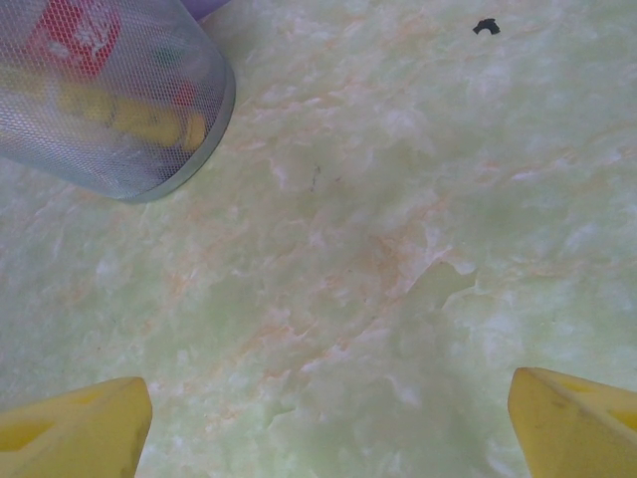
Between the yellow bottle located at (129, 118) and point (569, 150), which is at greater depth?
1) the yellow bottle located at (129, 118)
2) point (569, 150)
1
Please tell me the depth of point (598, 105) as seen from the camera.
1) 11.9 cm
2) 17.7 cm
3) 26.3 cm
3
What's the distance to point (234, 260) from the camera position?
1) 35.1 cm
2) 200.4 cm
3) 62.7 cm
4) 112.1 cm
1
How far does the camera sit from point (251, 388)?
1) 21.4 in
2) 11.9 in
2
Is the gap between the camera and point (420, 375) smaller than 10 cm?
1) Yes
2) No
2
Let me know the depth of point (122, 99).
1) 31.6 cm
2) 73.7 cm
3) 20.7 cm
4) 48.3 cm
1
